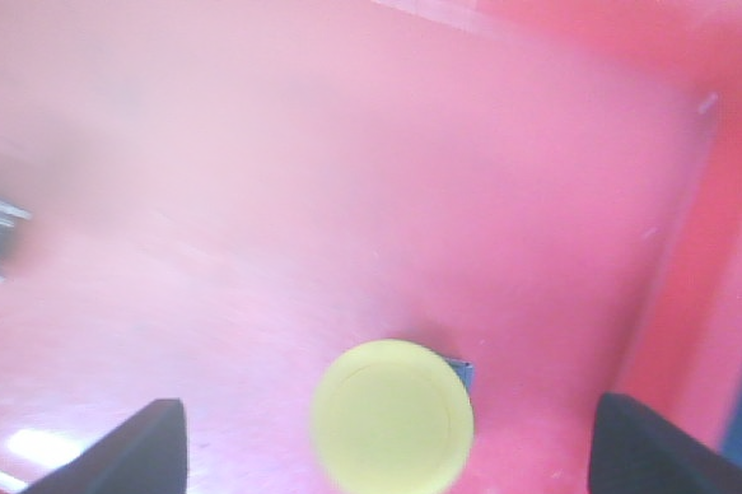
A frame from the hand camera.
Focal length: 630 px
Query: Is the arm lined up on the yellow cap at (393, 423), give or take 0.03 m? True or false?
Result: True.
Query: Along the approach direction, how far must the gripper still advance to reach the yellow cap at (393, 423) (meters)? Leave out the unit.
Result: 0.027
